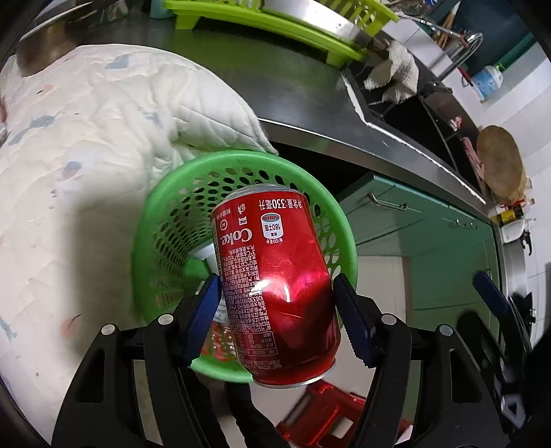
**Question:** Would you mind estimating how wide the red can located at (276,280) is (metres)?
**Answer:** 0.057 m.

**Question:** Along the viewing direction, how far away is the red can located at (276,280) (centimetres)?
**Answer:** 9.7 cm.

